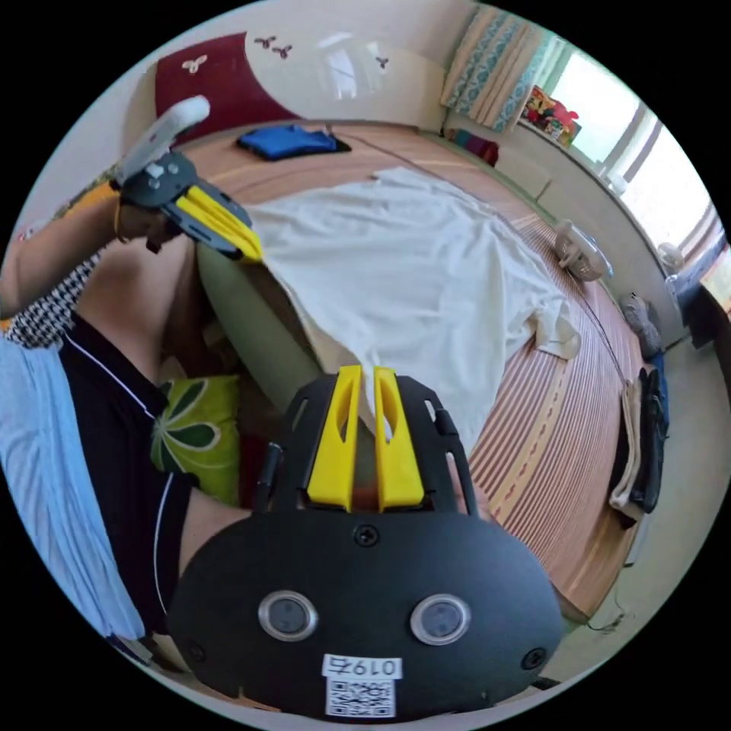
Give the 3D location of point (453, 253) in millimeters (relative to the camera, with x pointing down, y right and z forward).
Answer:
(-227, 165, 358)

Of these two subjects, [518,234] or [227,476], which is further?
[518,234]

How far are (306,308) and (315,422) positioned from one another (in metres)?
0.221

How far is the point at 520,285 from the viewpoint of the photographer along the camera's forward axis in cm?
37.6

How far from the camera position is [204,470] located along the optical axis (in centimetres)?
28.0

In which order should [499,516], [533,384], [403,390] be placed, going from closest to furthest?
1. [403,390]
2. [499,516]
3. [533,384]

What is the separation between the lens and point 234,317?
302mm

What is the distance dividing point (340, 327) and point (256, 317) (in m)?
0.131

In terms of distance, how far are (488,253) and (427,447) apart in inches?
19.44

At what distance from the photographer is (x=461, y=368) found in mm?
265

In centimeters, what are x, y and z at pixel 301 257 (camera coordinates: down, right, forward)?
(-17.3, -10.3, 29.3)

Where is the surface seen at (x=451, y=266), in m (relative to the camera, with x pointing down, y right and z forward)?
(-0.186, 0.149, 0.341)

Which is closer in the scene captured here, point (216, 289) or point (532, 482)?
point (532, 482)

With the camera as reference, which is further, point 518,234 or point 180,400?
point 518,234

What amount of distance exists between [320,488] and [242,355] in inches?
12.76

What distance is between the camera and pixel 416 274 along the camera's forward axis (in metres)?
0.320

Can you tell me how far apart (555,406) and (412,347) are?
29.7 cm

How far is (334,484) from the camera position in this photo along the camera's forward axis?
0.062 metres

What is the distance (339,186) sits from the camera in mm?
365

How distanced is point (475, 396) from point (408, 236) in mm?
308

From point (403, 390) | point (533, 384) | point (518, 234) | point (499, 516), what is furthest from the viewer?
point (518, 234)

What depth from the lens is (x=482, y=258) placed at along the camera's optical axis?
14.82 inches

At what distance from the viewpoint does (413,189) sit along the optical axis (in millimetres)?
423
